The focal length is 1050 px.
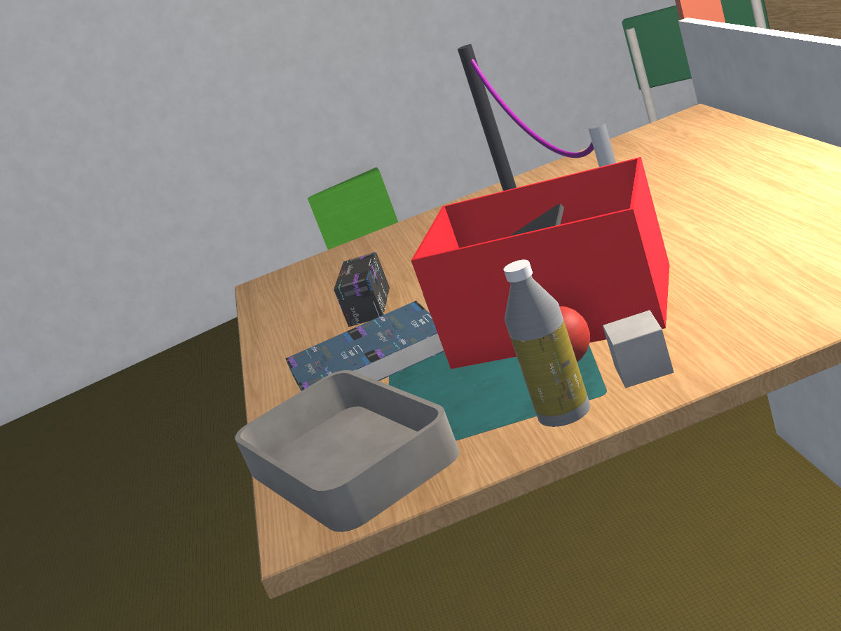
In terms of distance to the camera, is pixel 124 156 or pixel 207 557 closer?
pixel 207 557

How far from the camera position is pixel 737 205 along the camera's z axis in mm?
1647

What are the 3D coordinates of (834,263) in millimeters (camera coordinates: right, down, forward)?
(538, -67, 1365)

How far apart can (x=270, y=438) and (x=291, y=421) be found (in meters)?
0.04

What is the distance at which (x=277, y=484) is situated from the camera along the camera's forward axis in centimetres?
128.7

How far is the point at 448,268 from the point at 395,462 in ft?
1.02

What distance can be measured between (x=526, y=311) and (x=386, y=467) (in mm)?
236

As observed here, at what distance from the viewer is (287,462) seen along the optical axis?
1.37 meters

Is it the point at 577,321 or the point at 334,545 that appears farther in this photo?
the point at 577,321

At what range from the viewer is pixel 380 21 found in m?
4.54

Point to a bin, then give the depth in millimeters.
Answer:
(345, 443), 1364 millimeters

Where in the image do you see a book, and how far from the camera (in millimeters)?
[371, 348], 1542 millimeters

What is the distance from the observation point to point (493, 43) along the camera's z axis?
475.3 centimetres

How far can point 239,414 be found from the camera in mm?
3689

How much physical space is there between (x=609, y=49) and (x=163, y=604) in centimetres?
337.8

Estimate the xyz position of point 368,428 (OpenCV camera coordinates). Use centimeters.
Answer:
(-6.8, 14.8, 138.0)

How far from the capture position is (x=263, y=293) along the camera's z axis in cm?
204.3

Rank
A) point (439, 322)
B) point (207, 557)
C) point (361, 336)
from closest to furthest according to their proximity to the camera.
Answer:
point (439, 322) → point (361, 336) → point (207, 557)

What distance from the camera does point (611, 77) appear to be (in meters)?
5.01
